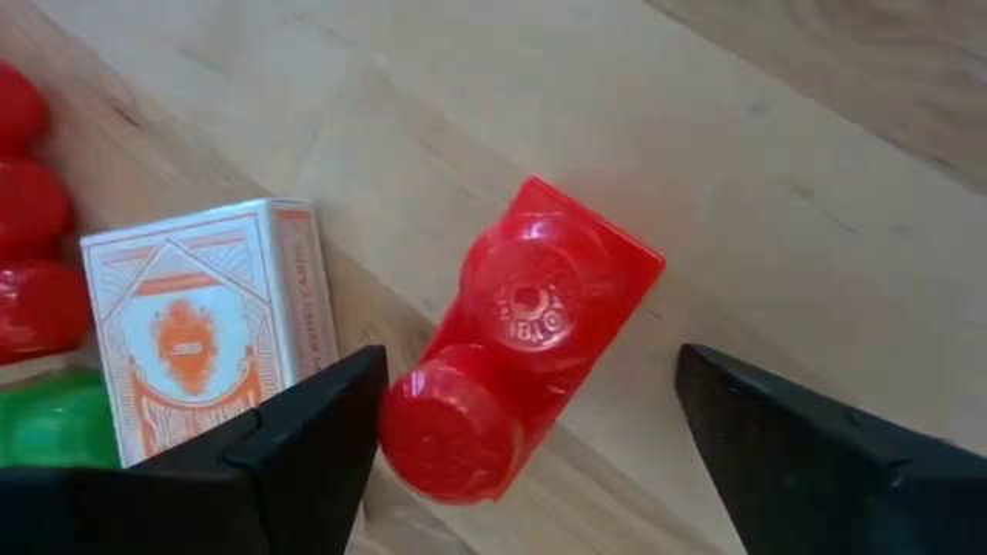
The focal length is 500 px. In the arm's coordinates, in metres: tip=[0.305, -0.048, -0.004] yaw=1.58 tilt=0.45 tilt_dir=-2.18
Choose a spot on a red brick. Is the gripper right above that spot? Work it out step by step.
Red brick: pixel (517, 347)
Where the gripper would land: (543, 369)
Gap right in the image ≈ 0.002 m
Gap up in the image ≈ 0.009 m
Image right, in the arm's axes = (cos(yaw), sin(yaw)) = (cos(1.58), sin(1.58)) = (-0.009, 1.000)
Image up, in the arm's axes = (-sin(yaw), cos(yaw)) = (-1.000, -0.009)
Move = gap right × image right + gap up × image up = 0.002 × (-0.009, 1.000) + 0.009 × (-1.000, -0.009) = (-0.009, 0.002) m
Target = tip + move = (0.305, -0.048) + (-0.009, 0.002) = (0.296, -0.046) m
Length of the move = √((-0.009)² + 0.002²) = 0.009 m
Lined up (within 0.02 m)? 0.009 < 0.02, so yes
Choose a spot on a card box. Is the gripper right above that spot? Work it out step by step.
Card box: pixel (202, 326)
Where the gripper would land: (543, 369)
Gap right in the image ≈ -0.087 m
Gap up in the image ≈ 0.006 m
Image right, in the arm's axes = (cos(yaw), sin(yaw)) = (cos(1.58), sin(1.58)) = (-0.009, 1.000)
Image up, in the arm's axes = (-sin(yaw), cos(yaw)) = (-1.000, -0.009)
Move = gap right × image right + gap up × image up = -0.087 × (-0.009, 1.000) + 0.006 × (-1.000, -0.009) = (-0.005, -0.087) m
Target = tip + move = (0.305, -0.048) + (-0.005, -0.087) = (0.300, -0.135) m
Length of the move = √((-0.005)² + (-0.087)²) = 0.087 m
Lined up (within 0.02 m)? 0.087 ≥ 0.02, so no
